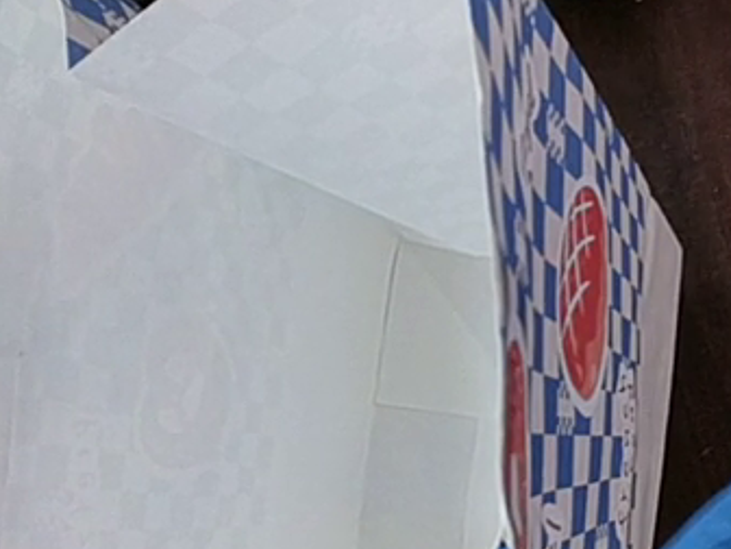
Along the camera's viewing axis, the spot at (675, 504) is 328 millimeters out.
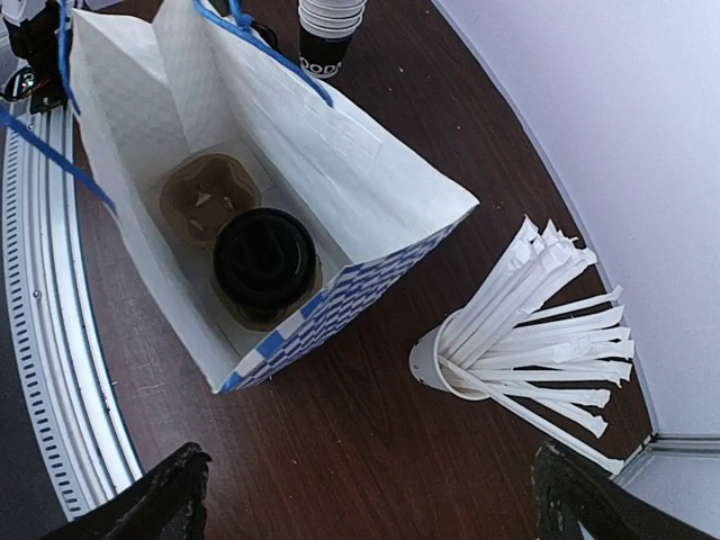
Along the camera's viewing axis, the spot at (681, 392) is 457 millimeters out.
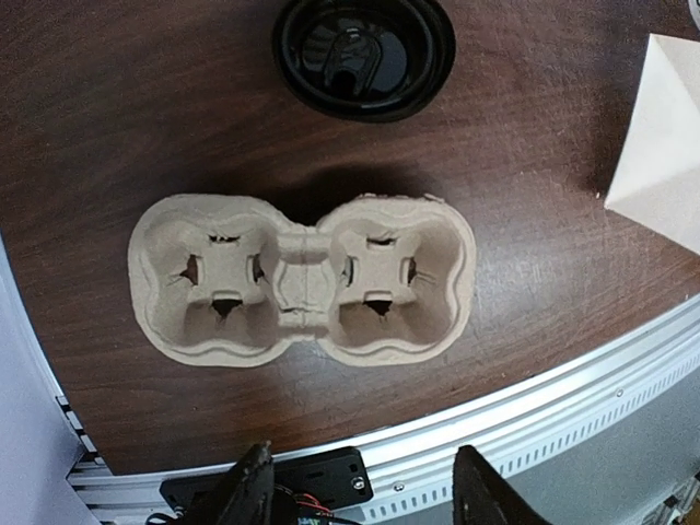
Along the camera's viewing axis, the spot at (533, 375) is 313 millimeters out.
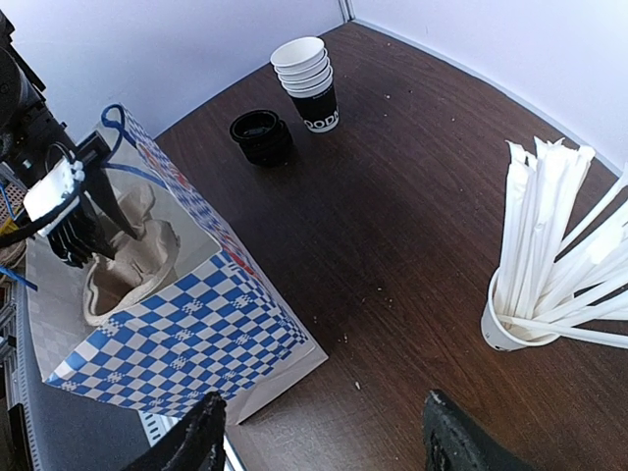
Along the camera's viewing axis, the spot at (360, 208) is 486 millimeters out.
